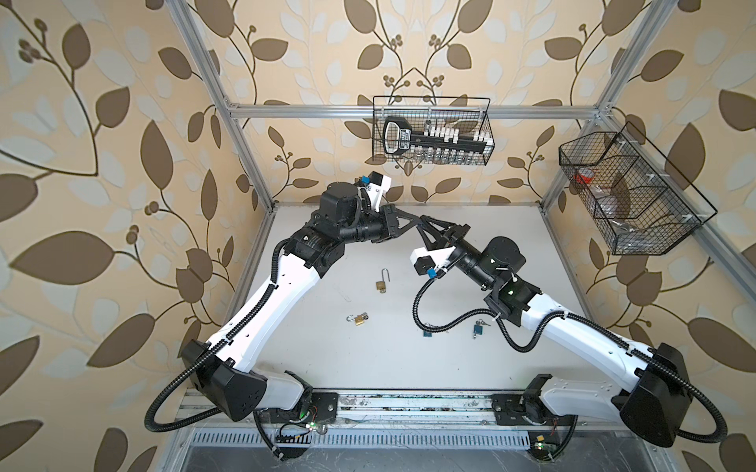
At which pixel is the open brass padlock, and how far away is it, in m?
(380, 286), 0.984 m
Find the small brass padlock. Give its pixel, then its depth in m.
(359, 319), 0.906 m
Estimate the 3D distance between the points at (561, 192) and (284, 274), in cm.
114.9
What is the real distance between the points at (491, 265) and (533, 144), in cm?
72.1
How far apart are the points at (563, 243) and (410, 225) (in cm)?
84.3
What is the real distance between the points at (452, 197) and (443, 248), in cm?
68.0
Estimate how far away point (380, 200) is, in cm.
59.8
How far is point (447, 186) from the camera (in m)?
1.201
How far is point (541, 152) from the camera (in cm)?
106.3
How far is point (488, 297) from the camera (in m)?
0.571
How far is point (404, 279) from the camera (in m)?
1.008
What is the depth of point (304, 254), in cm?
49.2
